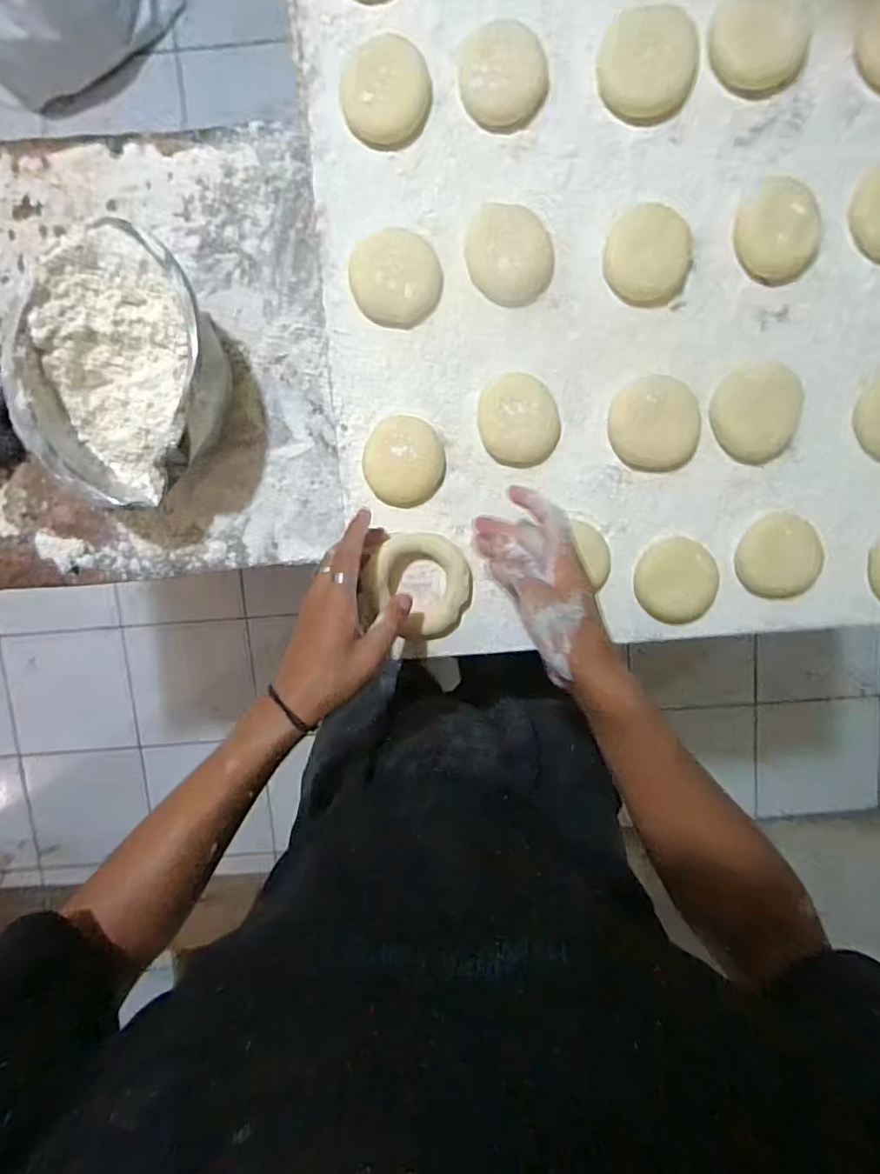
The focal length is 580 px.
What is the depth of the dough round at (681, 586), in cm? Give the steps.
Edge pixels: (676, 536), (676, 625)
Physical size ≈ 7.0 cm
Size in pixels = 625 - 536 = 89 px
Distance from the camera = focal length * physical size / size in pixels = 580 * 7.0 / 89 = 45.6 cm
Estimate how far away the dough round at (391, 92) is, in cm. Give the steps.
Edge pixels: (386, 34), (386, 151)
Physical size ≈ 8.5 cm
Size in pixels = 151 - 34 = 117 px
Distance from the camera = focal length * physical size / size in pixels = 580 * 8.5 / 117 = 42.1 cm
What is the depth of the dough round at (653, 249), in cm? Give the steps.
Edge pixels: (647, 203), (647, 308)
Physical size ≈ 7.7 cm
Size in pixels = 308 - 203 = 105 px
Distance from the camera = focal length * physical size / size in pixels = 580 * 7.7 / 105 = 42.5 cm
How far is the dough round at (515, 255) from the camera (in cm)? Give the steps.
Edge pixels: (509, 204), (509, 308)
Physical size ≈ 7.7 cm
Size in pixels = 308 - 204 = 104 px
Distance from the camera = focal length * physical size / size in pixels = 580 * 7.7 / 104 = 42.9 cm
